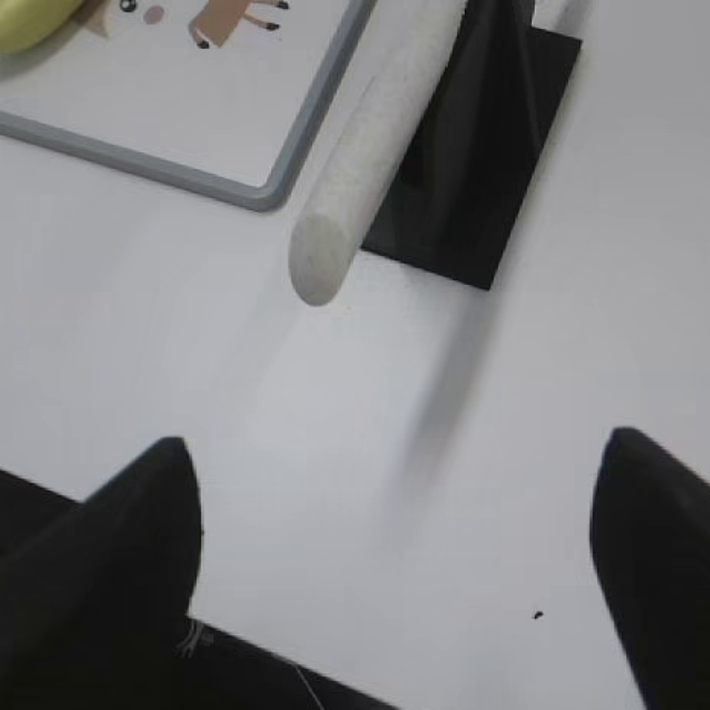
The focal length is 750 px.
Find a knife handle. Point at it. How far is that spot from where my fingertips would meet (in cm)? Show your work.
Where the fingertips would meet: pixel (399, 494), depth: about 12.1 cm
Knife handle: pixel (372, 145), depth: about 22.0 cm
Forward = object depth - fingertip depth = 22.0 - 12.1 = 9.9 cm
Right of the fingertips: about -0.9 cm
Down from the fingertips: about -8.2 cm
Total distance = sqrt(forward^2 + right^2 + down^2) = sqrt(9.9^2 + (-0.9)^2 + (-8.2)^2) = 12.9 cm
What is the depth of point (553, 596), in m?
0.32
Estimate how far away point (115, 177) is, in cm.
39.1
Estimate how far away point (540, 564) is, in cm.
32.0
